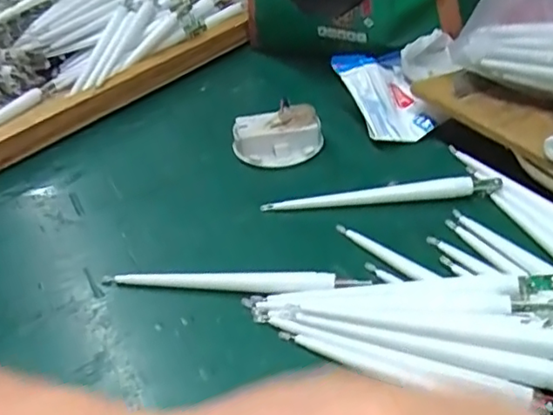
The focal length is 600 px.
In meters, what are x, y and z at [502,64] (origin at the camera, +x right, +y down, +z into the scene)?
(0.141, -0.089, 0.371)

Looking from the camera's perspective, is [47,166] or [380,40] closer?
[47,166]

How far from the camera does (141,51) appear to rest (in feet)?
1.68

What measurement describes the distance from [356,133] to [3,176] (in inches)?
10.03

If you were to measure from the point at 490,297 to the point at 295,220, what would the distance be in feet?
0.44

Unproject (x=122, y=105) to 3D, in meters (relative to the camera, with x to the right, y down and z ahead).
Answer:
(-0.128, -0.085, 0.496)

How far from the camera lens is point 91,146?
45.9 centimetres

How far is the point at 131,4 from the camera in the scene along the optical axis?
21.75 inches

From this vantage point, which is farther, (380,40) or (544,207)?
(380,40)

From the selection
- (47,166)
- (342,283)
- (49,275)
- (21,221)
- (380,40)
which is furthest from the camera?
(380,40)

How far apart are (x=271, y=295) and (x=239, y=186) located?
4.46 inches

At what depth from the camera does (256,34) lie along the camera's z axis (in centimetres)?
56.5

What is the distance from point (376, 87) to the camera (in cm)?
44.0

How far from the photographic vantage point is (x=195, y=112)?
0.49 metres

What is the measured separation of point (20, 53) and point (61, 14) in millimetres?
52

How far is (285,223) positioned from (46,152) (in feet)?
0.67

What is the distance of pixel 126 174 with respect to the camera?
0.42 metres

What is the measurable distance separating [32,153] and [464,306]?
1.081 feet

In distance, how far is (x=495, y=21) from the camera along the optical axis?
1.245ft

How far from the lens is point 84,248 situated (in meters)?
0.35

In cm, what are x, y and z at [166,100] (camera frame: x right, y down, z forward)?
(-9.5, -9.2, 51.4)

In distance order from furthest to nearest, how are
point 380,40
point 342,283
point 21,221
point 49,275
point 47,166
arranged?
1. point 380,40
2. point 47,166
3. point 21,221
4. point 49,275
5. point 342,283

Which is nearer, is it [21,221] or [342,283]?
[342,283]
